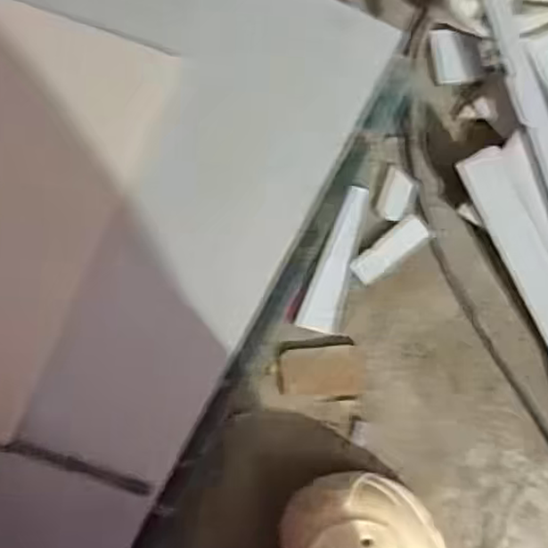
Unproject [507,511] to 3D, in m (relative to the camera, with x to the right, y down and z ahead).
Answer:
(0.205, 0.207, 0.568)

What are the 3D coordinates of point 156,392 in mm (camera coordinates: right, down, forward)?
(-104, 107, 614)

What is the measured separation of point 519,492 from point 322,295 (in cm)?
24.7

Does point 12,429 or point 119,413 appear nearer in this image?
point 12,429

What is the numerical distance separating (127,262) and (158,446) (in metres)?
0.168

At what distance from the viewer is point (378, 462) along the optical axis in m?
0.571

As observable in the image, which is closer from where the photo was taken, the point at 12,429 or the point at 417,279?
the point at 12,429

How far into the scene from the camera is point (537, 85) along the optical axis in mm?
581

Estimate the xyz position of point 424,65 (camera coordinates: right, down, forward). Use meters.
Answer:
(0.147, -0.203, 0.633)

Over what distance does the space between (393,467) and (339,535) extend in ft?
0.302

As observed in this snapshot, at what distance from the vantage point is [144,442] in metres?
0.607

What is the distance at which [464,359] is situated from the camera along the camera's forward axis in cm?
59.1

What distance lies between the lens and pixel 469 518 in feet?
1.866

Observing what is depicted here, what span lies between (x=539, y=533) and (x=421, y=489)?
10.8 cm

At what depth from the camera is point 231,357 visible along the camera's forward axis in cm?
55.5

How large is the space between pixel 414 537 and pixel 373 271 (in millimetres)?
228

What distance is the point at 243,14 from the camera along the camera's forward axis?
2.024ft

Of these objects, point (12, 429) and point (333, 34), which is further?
point (333, 34)

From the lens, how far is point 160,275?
605 millimetres

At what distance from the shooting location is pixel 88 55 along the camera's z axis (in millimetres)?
592

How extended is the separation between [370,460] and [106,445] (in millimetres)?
227
